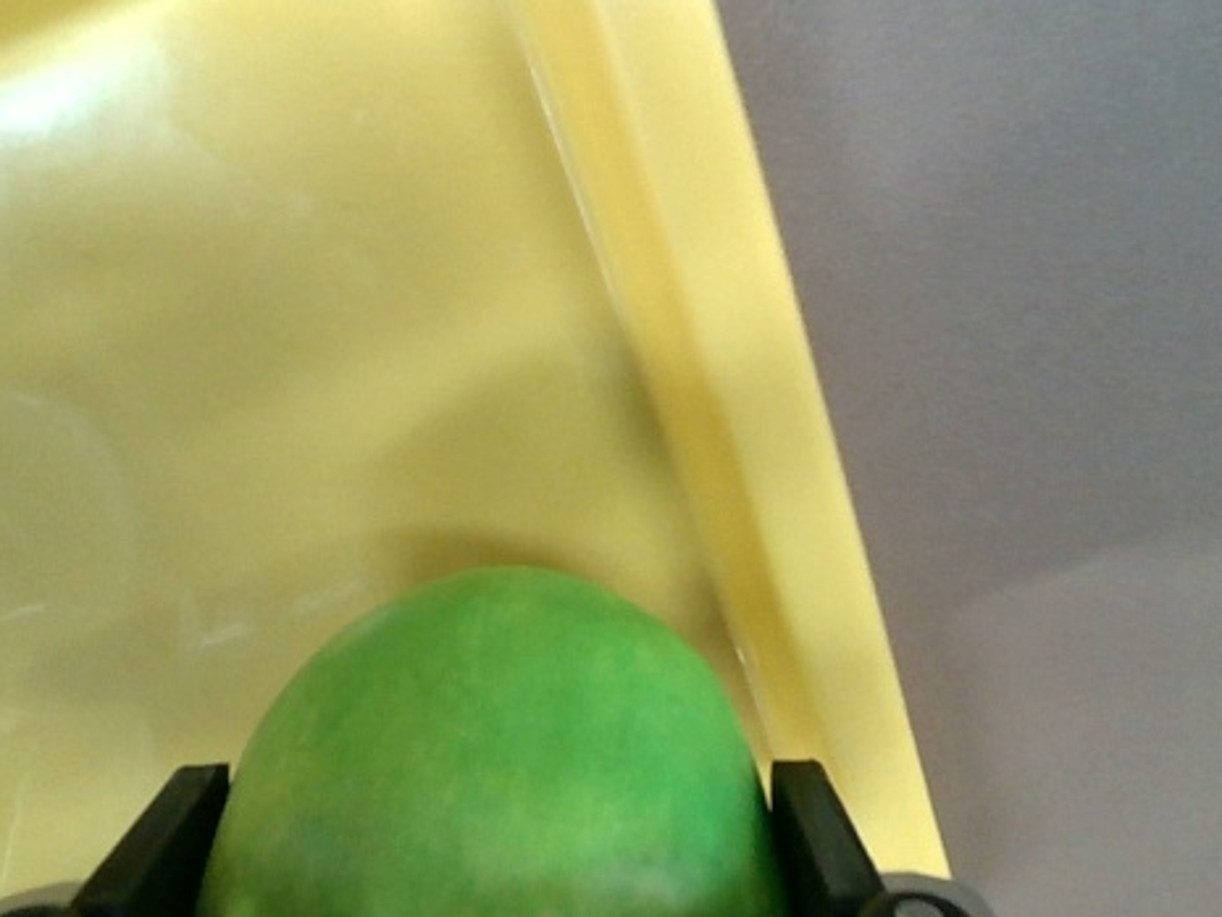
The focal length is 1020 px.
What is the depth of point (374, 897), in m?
0.114
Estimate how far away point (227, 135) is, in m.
0.151
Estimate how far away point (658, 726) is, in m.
0.130
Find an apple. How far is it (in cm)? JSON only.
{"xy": [495, 834], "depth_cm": 11.6}
